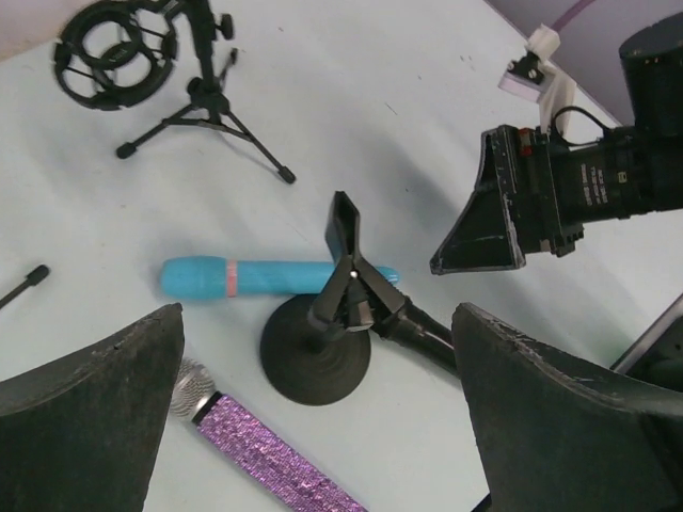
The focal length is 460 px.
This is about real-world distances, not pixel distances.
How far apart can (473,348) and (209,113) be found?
45.2 cm

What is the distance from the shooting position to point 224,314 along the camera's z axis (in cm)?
46.0

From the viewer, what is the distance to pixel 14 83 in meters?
0.517

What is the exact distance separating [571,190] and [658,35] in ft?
0.344

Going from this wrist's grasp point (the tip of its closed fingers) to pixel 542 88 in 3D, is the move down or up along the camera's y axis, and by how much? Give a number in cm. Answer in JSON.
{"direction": "up", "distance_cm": 14.5}

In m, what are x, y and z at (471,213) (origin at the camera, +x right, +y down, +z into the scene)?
(0.099, -0.032, 0.355)

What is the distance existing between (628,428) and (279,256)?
0.439 meters

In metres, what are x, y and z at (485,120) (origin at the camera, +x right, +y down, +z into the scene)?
(0.183, -0.174, 0.596)

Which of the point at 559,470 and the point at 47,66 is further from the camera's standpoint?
the point at 47,66

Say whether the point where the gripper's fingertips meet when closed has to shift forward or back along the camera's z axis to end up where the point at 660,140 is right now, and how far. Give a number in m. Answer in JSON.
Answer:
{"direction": "forward", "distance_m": 0.149}

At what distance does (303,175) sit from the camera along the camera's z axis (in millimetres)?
529

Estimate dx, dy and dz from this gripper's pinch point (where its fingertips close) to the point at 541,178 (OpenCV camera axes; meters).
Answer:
(0.152, -0.075, 0.188)

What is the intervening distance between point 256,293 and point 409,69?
367mm

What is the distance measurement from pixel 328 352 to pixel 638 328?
1.166 ft

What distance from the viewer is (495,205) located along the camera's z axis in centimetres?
34.0

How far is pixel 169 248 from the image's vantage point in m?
0.476

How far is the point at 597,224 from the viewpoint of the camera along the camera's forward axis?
56.5cm

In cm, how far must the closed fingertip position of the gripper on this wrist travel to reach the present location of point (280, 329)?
30.8

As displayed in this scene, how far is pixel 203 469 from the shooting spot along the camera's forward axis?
40.8 cm

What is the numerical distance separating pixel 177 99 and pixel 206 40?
6.07 inches

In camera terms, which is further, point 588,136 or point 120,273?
point 588,136

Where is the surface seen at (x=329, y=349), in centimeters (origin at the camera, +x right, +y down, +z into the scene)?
(-1.2, 9.0, 44.5)

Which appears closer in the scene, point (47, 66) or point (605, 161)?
point (605, 161)

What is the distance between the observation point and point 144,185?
19.54 inches

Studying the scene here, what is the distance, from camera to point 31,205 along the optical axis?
469 mm

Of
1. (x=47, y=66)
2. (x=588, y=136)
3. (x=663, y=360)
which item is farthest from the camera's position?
(x=588, y=136)

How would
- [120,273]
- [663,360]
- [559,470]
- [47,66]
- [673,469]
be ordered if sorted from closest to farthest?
[673,469]
[559,470]
[120,273]
[663,360]
[47,66]
